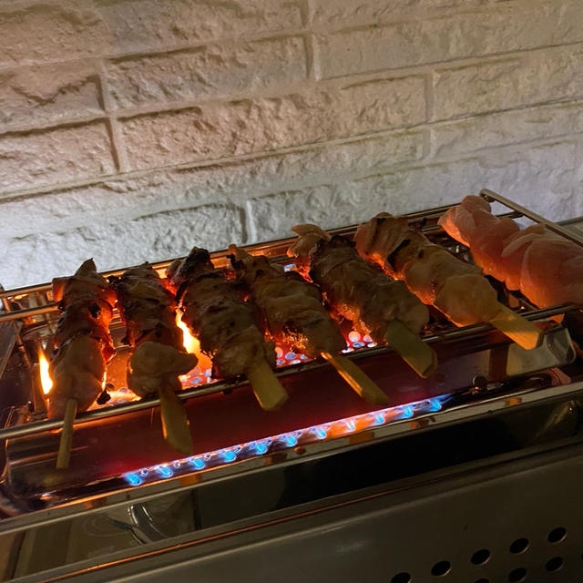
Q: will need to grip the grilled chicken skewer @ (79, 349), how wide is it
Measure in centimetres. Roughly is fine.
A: Roughly 3 centimetres.
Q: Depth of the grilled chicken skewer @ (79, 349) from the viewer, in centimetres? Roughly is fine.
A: The depth is 55 centimetres.
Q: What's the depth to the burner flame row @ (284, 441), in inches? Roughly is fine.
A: Roughly 21 inches from the viewpoint.
